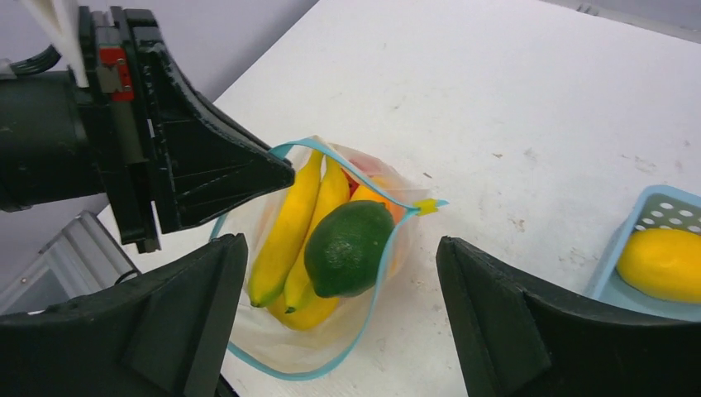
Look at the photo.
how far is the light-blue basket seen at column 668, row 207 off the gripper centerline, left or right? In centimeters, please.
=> 29 centimeters right
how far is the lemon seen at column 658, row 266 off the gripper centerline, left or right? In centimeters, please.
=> 28 centimeters right
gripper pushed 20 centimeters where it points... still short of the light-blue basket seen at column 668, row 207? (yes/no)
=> No
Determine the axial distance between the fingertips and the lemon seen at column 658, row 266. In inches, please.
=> 3 inches
